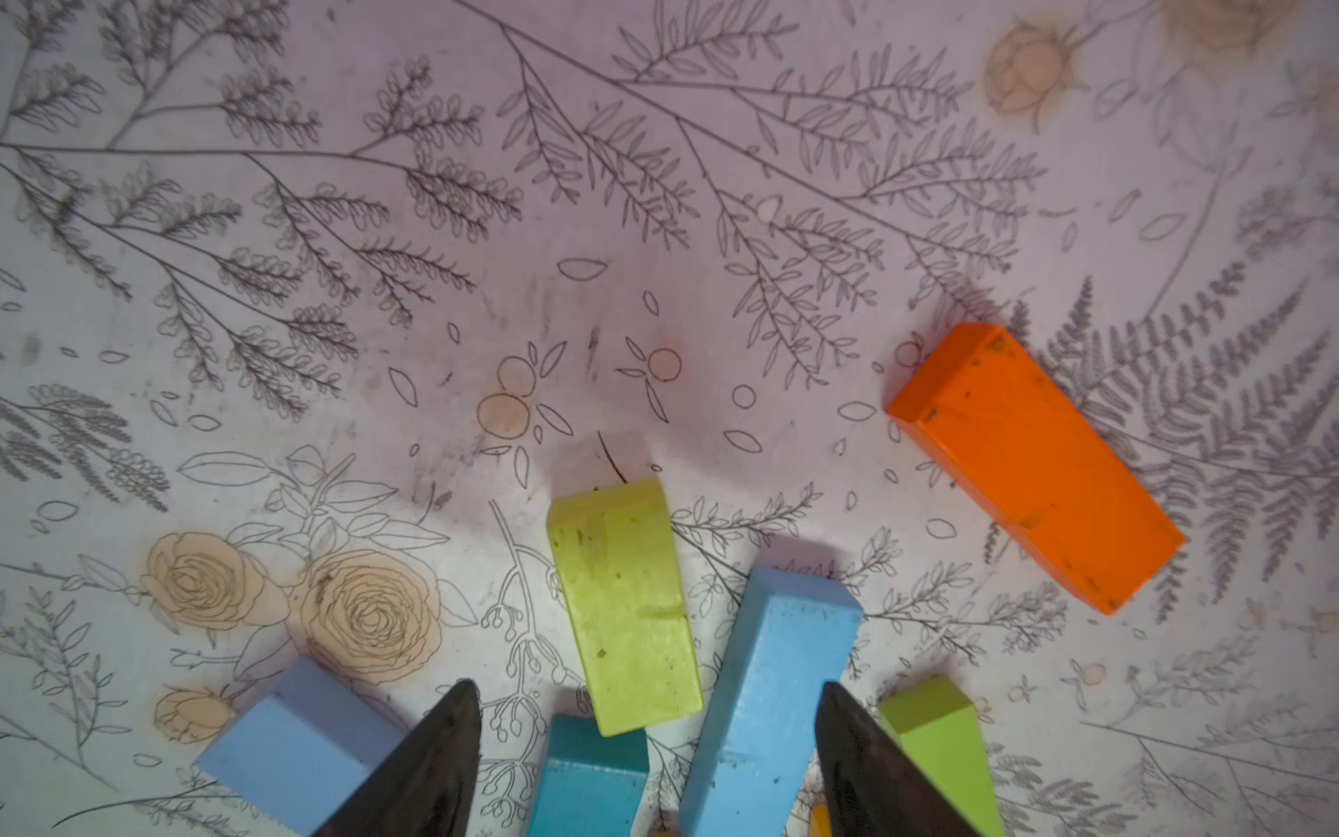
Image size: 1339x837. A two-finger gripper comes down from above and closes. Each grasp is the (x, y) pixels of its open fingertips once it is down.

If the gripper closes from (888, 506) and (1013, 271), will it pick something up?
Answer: Yes

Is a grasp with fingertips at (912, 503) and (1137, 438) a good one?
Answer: Yes

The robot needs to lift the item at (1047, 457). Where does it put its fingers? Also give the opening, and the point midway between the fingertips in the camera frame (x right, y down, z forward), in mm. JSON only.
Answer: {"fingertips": [[956, 543], [1095, 395]], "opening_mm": 52, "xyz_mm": [104, 10, 130]}

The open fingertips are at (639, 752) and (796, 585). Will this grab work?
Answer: No

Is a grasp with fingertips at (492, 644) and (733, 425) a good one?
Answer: Yes

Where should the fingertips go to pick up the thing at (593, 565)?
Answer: [[536, 621], [721, 575]]

